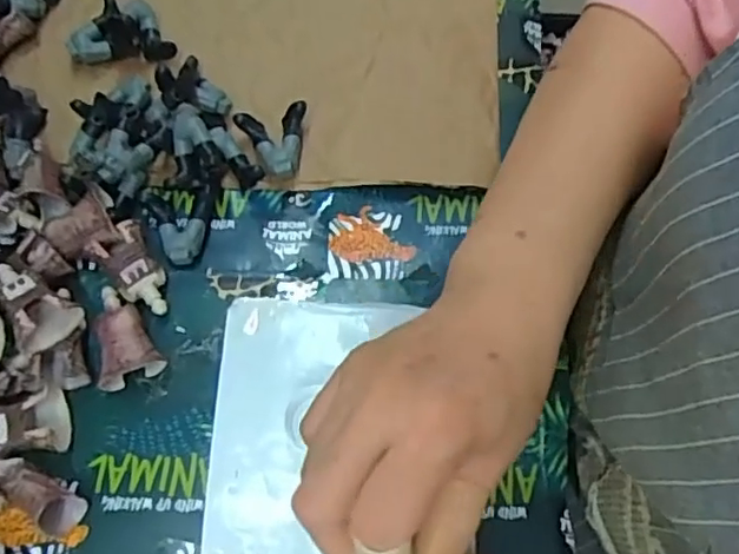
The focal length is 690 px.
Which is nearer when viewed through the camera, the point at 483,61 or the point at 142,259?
the point at 142,259

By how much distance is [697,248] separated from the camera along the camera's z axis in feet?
0.703

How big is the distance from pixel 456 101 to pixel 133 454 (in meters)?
0.253

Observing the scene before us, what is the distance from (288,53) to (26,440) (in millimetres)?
250

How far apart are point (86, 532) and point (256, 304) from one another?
128 mm

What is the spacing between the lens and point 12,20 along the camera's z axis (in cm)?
39.2

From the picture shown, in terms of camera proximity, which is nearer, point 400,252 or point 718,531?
point 718,531

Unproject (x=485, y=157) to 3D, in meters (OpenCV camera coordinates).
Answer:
(0.063, -0.065, 0.377)

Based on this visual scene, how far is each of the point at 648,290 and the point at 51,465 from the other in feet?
0.880

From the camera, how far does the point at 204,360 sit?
0.341m

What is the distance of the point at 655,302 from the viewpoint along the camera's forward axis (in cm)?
24.4

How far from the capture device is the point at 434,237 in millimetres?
368

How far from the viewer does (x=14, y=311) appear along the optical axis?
1.028 feet

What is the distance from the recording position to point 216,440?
1.062 feet

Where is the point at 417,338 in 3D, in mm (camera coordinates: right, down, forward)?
(18, 23, 262)

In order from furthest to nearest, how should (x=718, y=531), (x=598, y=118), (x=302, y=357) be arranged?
(x=302, y=357), (x=598, y=118), (x=718, y=531)

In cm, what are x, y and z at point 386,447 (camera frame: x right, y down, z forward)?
(0.6, 5.7, 23.3)

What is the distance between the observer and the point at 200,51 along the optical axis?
1.325 feet

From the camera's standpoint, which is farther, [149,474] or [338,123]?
[338,123]

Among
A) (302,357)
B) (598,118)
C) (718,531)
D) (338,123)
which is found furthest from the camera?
(338,123)

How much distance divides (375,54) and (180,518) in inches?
10.65

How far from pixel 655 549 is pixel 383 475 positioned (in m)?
0.111

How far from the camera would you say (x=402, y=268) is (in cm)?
36.0
